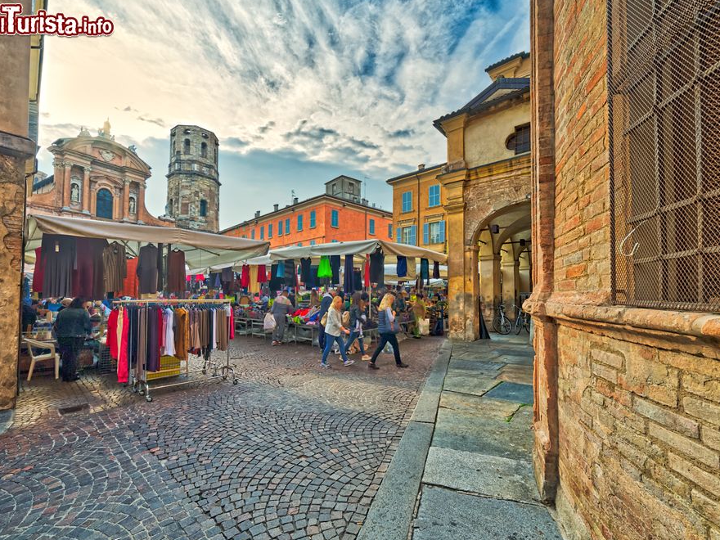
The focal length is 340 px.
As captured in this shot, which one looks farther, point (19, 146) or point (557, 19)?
point (19, 146)

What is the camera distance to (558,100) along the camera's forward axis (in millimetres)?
3095

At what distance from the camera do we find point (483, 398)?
210 inches

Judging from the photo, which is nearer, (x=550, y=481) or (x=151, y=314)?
(x=550, y=481)

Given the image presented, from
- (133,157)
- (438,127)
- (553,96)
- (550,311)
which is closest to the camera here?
(550,311)

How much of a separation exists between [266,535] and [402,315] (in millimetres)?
9535

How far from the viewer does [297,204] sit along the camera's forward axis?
32081 millimetres

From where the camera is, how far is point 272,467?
3.29 metres

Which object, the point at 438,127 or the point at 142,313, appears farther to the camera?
the point at 438,127

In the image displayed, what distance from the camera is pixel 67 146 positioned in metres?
25.2

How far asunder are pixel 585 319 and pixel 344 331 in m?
6.08

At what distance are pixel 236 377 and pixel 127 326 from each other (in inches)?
79.8

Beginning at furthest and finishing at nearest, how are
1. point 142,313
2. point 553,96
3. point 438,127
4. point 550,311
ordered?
point 438,127 → point 142,313 → point 553,96 → point 550,311

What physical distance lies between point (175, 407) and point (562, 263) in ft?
17.1

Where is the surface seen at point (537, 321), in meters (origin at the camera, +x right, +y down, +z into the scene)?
(1.63, 0.48, 3.15)

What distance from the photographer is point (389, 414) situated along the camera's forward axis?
4.72m

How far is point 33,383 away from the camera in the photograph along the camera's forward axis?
5984 millimetres

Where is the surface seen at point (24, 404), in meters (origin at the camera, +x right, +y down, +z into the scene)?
(-4.82, 1.94, 4.85)

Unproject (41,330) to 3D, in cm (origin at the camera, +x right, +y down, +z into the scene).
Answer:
(-712, 136, 753)

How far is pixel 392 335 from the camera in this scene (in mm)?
7419

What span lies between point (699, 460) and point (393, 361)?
268 inches

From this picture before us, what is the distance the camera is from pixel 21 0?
4.87m

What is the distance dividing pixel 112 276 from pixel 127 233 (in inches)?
56.3
